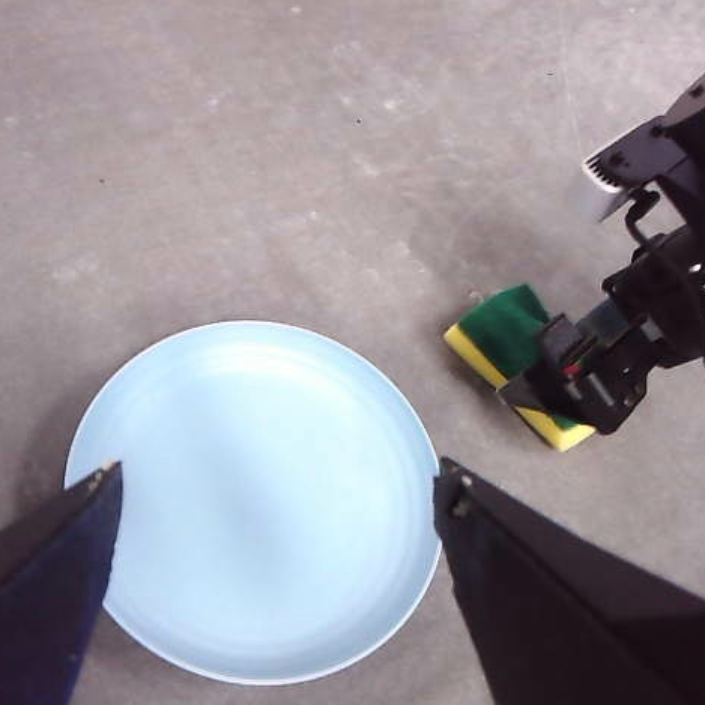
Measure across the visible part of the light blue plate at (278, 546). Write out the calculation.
Actual size: about 20.2 cm
Opposite edges: (203, 327), (317, 675)
Apparent size = sqrt((317 - 203)^2 + (675 - 327)^2) = 366 px
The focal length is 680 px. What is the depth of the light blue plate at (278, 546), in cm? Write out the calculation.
Depth = focal length * actual size / apparent size = 680 * 20.2 / 366 = 37.5 cm
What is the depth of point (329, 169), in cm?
55.8
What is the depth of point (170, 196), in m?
0.511
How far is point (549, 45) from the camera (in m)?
0.724
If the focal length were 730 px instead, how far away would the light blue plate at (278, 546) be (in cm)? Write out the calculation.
Depth = focal length * actual size / apparent size = 730 * 20.2 / 366 = 40.3 cm
